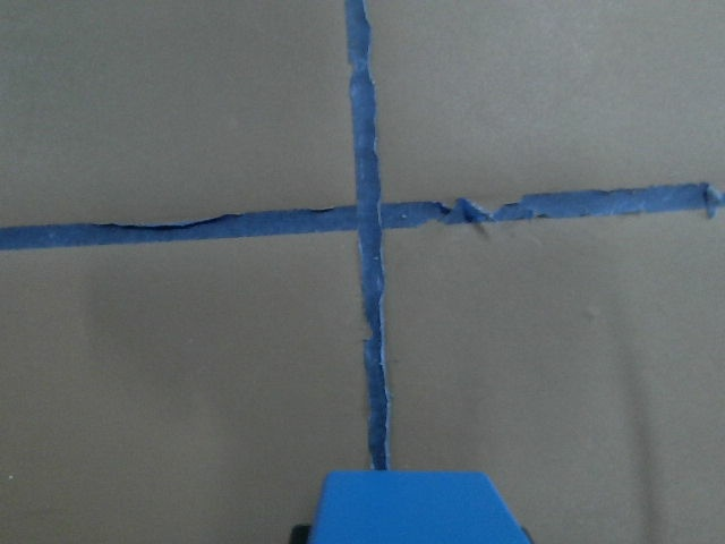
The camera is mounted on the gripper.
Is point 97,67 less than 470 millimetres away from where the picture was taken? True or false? true
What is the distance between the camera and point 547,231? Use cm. 19.9 centimetres or so.
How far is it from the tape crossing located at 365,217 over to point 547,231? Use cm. It's about 7.0 centimetres.
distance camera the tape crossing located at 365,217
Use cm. 20.7 centimetres.
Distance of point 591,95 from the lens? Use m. It's roughly 0.200 metres from the lens.
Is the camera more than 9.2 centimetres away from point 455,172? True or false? true
